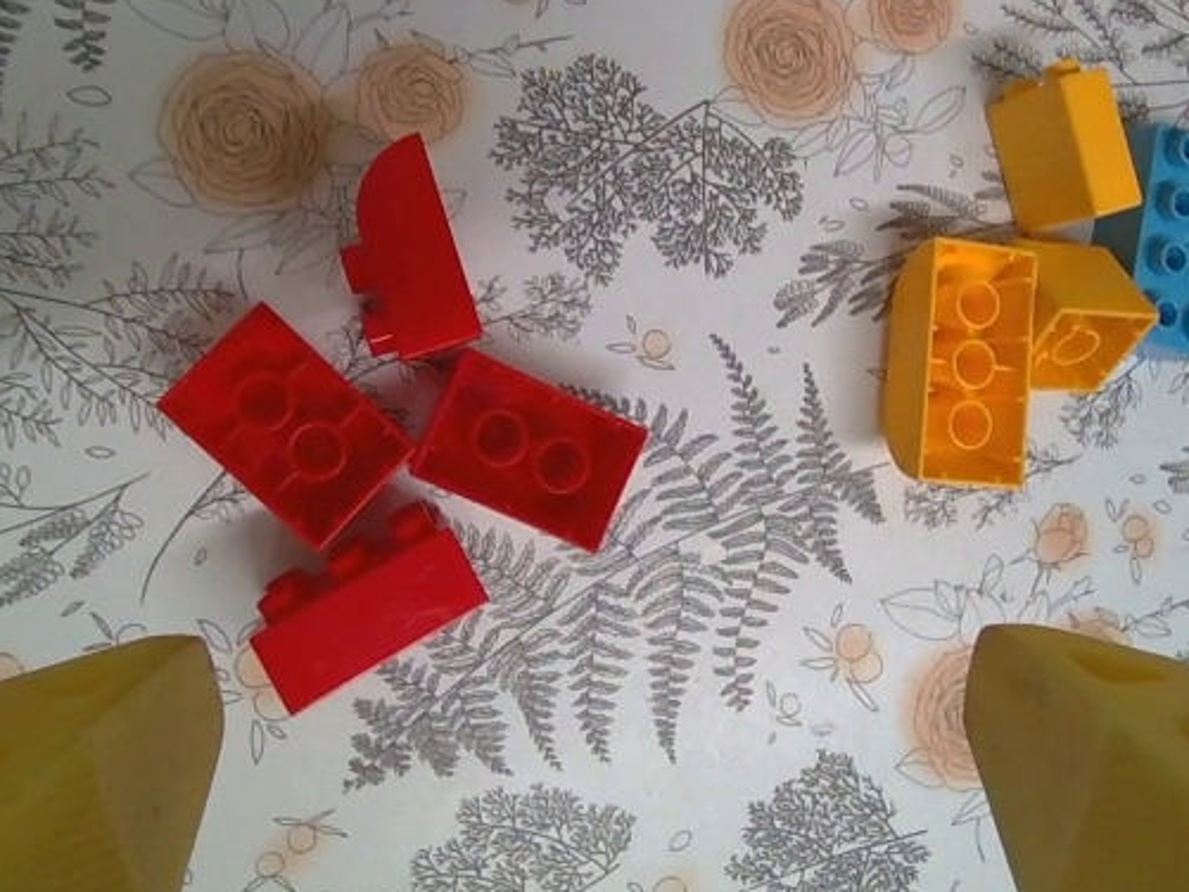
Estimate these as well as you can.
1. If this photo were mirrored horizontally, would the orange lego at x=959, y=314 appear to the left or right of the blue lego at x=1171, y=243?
Right.
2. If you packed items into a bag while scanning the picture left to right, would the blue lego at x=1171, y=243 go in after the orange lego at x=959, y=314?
Yes.
